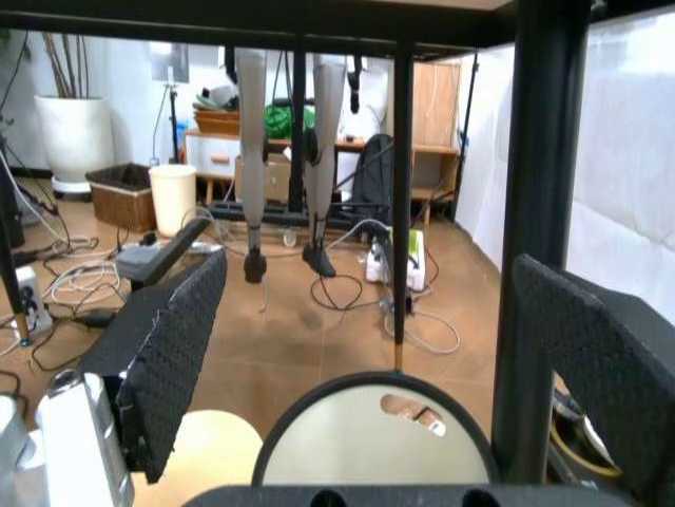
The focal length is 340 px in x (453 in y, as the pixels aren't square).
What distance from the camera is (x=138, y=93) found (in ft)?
8.418

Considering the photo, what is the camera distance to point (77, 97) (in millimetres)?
2411

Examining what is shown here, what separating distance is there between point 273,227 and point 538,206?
6.667ft

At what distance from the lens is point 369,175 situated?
212.0cm

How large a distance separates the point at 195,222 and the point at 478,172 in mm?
1550

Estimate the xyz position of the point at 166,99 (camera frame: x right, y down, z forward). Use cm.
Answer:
(-128.0, -88.7, 256.8)

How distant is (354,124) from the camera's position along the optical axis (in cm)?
236.8

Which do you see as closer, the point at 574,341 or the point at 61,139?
the point at 574,341

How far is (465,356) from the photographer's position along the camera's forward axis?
4.177 ft

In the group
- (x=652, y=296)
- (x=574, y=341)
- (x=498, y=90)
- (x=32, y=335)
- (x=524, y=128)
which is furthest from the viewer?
(x=498, y=90)

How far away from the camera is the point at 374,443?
0.448m

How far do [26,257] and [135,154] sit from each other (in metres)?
1.203

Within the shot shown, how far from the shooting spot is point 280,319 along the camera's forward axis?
4.577 ft

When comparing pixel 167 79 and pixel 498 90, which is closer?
pixel 498 90

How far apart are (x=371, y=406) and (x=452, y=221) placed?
224.4 cm

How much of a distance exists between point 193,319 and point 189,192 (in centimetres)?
204.0

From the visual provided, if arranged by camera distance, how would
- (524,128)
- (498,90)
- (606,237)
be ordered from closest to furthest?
(524,128), (606,237), (498,90)

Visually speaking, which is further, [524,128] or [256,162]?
[256,162]

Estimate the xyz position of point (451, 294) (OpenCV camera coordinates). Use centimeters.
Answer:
(56.5, 13.7, 164.7)

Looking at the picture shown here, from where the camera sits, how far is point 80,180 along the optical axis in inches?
91.95

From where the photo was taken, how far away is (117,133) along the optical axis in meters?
2.659

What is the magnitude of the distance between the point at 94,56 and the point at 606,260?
3.212 metres

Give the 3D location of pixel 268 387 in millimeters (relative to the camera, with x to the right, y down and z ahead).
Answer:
(-212, 312, 1085)
